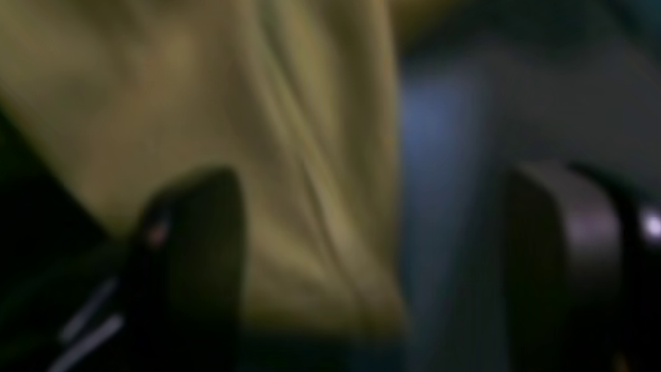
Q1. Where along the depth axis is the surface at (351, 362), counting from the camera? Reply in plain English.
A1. I'd say 6.6 inches.

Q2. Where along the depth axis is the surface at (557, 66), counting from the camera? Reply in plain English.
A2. I'd say 7.6 inches.

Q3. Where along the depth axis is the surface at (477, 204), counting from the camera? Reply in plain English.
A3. I'd say 7.1 inches.

